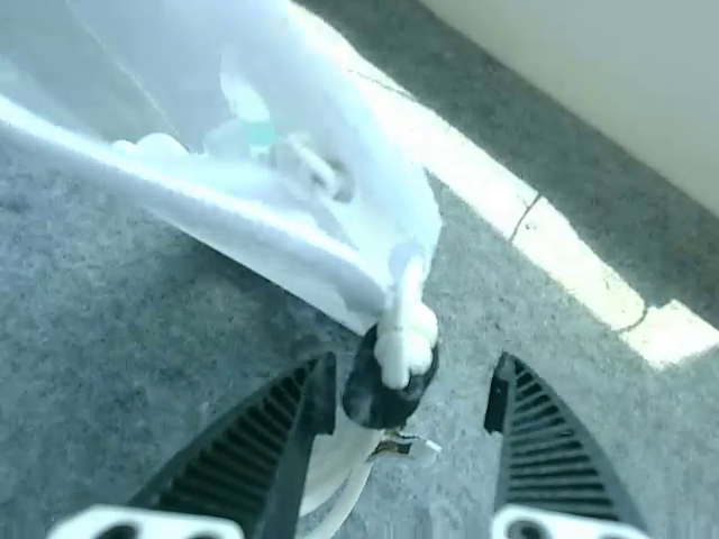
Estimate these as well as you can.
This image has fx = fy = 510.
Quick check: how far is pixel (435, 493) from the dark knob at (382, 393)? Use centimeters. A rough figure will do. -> 14 cm
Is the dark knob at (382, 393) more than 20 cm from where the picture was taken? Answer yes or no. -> no
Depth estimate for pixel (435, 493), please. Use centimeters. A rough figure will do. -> 24 cm
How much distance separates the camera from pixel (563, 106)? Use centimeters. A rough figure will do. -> 42 cm
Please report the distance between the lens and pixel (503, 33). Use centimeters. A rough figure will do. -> 42 cm
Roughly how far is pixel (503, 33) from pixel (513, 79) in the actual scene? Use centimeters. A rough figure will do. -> 4 cm
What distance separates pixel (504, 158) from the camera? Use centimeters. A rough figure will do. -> 37 cm
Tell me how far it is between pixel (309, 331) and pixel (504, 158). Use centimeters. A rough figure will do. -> 20 cm
